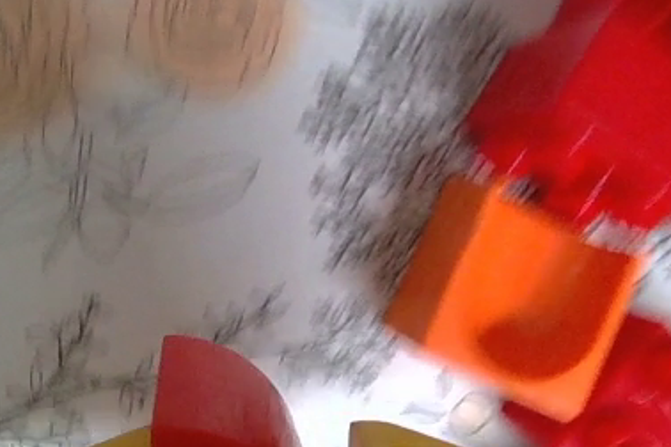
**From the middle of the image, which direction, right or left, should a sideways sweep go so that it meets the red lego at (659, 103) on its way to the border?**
right

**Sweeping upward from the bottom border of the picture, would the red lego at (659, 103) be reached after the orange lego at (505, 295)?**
yes

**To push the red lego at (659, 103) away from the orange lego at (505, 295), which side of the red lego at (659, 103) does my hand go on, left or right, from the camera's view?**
left

